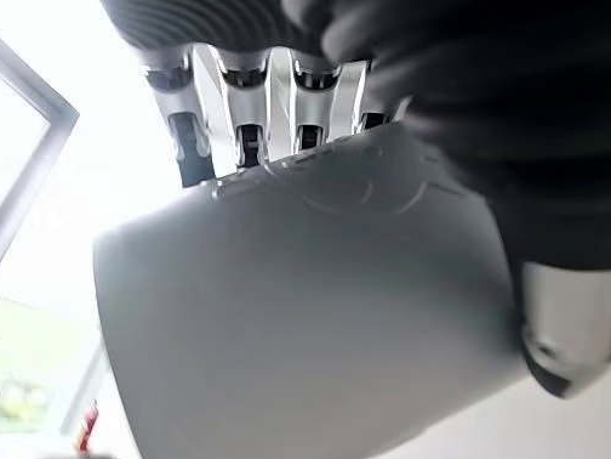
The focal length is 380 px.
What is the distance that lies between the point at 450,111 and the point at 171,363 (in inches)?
3.05

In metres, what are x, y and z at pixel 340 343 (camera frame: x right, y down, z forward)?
(0.008, 0.027, 0.089)

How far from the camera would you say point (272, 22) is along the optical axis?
0.262 feet

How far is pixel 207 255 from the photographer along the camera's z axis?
0.09 meters

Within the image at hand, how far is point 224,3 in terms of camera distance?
0.08m

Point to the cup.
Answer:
(304, 324)

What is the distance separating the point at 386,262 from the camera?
0.09 metres

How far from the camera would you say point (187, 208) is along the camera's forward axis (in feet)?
0.32

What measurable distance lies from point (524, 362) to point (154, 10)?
12.2cm

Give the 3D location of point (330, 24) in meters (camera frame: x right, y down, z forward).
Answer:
(0.004, -0.034, 0.064)

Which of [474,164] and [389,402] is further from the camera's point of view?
[389,402]

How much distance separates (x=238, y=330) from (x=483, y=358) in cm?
6.1

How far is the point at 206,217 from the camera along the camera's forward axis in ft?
0.31

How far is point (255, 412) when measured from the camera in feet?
0.29

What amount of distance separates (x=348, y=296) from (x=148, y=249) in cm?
5.2

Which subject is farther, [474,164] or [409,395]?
[409,395]

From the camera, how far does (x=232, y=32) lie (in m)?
0.08
